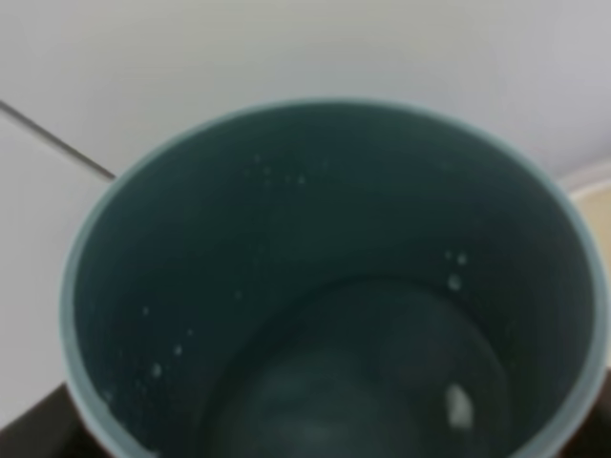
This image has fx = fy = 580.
Along the camera's viewing axis, point (203,56) is 19.7 centimeters out.
The z-distance from the camera to point (13,307) is 28.1 centimeters.
For point (234,17) versus point (21,224), the deeper object is point (21,224).
